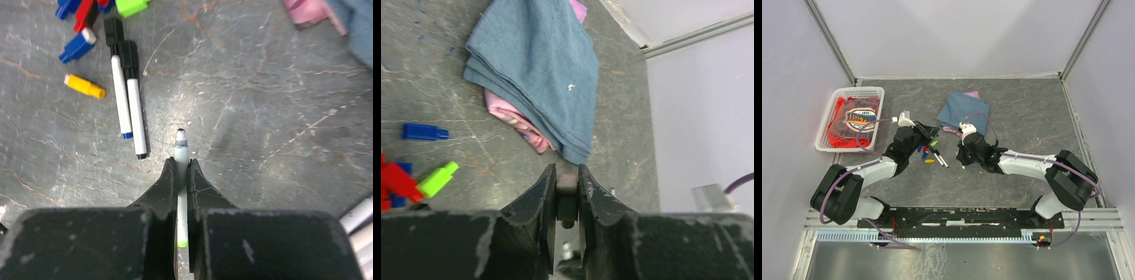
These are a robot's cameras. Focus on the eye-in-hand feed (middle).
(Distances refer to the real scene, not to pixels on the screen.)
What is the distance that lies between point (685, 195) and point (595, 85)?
0.531m

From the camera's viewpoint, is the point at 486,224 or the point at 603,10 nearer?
the point at 486,224

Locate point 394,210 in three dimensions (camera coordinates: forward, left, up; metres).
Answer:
(0.172, 0.135, -0.054)

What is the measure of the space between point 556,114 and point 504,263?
25.6 centimetres

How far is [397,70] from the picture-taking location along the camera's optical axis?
0.186 meters

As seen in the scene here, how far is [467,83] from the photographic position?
0.774 ft

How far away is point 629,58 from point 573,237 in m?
0.526

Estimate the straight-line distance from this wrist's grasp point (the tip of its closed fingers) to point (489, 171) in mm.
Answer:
128

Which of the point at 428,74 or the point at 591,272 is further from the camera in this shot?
the point at 428,74

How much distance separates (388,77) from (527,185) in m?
0.175

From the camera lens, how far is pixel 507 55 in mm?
239

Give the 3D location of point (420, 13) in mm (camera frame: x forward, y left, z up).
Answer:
(206, 138, 115)

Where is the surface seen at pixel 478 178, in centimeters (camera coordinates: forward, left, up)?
(23.2, 9.5, -3.9)

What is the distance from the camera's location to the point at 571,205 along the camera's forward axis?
0.122 m

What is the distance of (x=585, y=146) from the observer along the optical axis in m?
0.345

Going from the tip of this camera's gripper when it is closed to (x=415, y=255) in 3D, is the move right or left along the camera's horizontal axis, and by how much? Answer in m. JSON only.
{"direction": "left", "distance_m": 0.019}

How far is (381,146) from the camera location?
0.171 meters

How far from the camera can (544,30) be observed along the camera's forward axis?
25.8 cm

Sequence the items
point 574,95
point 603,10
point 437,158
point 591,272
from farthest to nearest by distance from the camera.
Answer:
point 603,10
point 574,95
point 437,158
point 591,272

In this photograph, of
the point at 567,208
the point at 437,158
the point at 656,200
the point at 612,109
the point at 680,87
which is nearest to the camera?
the point at 567,208

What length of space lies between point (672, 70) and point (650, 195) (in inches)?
17.12

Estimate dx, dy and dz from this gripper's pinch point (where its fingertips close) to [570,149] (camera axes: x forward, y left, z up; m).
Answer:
(0.172, -0.001, 0.006)

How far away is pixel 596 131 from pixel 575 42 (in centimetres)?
17.8

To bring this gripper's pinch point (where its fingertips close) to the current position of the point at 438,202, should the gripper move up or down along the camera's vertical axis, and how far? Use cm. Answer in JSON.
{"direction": "down", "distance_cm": 3.6}

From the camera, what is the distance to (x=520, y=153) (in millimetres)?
281

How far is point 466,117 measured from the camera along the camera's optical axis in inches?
9.07

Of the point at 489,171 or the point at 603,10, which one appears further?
the point at 603,10
